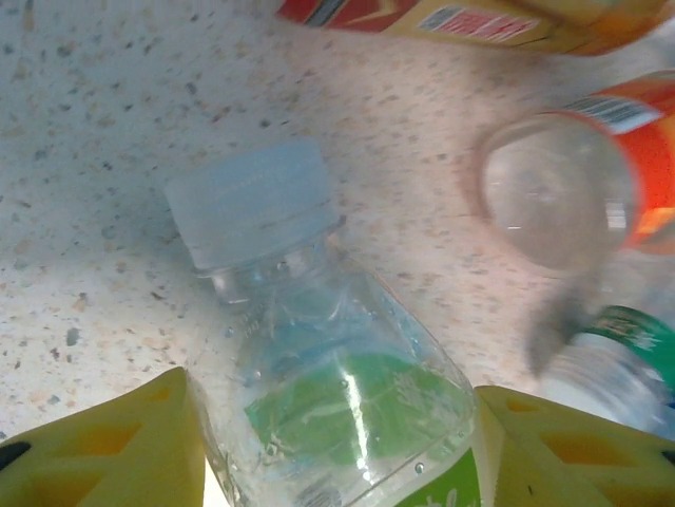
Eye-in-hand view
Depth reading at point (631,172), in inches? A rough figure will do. 5 inches
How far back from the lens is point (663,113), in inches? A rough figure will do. 5 inches
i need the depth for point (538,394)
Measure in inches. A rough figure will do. 8 inches
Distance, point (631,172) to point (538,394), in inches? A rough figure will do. 5 inches
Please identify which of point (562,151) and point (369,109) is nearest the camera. point (562,151)
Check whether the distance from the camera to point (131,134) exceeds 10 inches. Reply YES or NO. NO
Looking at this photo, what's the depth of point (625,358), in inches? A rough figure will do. 6 inches
